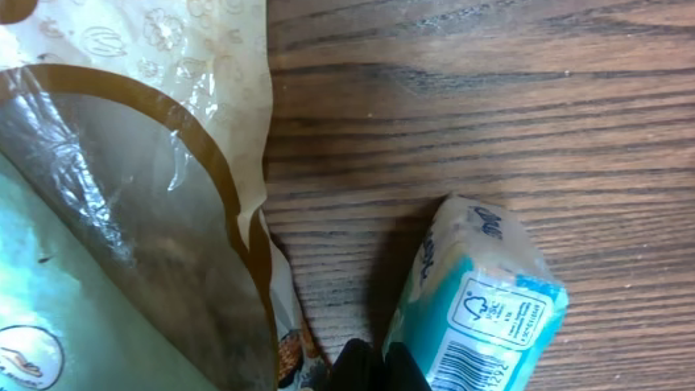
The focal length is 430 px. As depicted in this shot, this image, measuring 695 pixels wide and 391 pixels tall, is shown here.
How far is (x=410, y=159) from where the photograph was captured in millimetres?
129

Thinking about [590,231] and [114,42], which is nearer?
[114,42]

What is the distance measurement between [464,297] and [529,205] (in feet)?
0.189

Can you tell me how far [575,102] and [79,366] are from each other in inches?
5.34

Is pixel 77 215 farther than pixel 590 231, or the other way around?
pixel 590 231

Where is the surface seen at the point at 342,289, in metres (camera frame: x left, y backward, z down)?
(0.002, -0.142, 0.031)

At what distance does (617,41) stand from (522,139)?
3.7 centimetres

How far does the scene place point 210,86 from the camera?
0.101m

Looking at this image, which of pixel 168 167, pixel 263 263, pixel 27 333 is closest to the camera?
pixel 27 333

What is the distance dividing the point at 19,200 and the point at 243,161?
4.8 centimetres

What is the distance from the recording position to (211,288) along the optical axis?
0.118 m

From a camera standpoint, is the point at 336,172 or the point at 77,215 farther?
the point at 336,172

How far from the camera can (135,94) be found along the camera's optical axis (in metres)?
0.094

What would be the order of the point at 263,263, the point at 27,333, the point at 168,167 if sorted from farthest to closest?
the point at 263,263
the point at 168,167
the point at 27,333

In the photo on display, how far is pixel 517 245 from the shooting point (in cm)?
10.1

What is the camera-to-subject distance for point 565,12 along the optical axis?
0.381ft

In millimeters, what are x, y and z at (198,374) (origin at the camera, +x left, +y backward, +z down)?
(32, -94, 39)

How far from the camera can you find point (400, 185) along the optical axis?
131 mm

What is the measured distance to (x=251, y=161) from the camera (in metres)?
0.117

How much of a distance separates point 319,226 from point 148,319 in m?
0.056

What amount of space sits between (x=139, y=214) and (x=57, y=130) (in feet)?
0.074

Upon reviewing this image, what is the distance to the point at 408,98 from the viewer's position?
124mm

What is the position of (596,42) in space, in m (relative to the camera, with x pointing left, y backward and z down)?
(-0.071, -0.118, -0.043)
